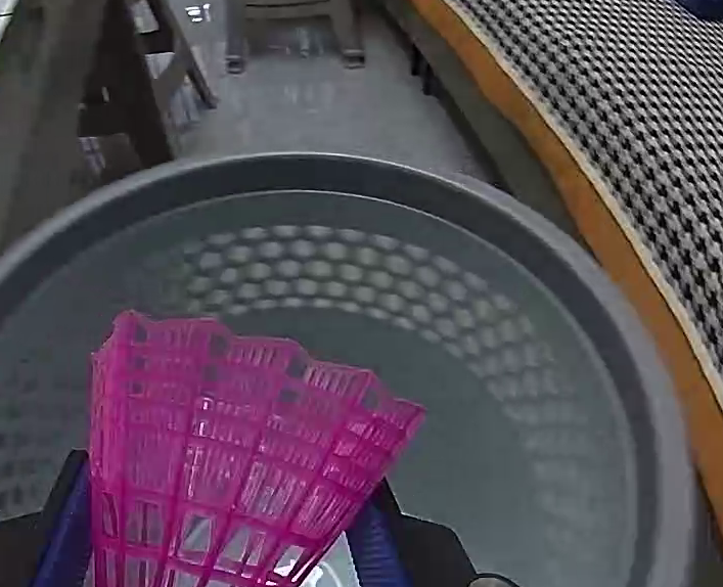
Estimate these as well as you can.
> Need depth of the open grey perforated basket @ x=473, y=243 from the camera. [mm] Format: JSON
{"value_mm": 250}
> Could you estimate how far the pink plastic shuttlecock @ x=228, y=509 is from the camera? [mm] Format: JSON
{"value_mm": 94}
> What distance is the spot at pixel x=500, y=23 from the camera at? [mm] Format: JSON
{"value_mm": 898}
> I want the one farther from the camera, the spot at pixel x=436, y=295 or the spot at pixel x=131, y=475. Format: JSON
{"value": "spot at pixel x=436, y=295"}
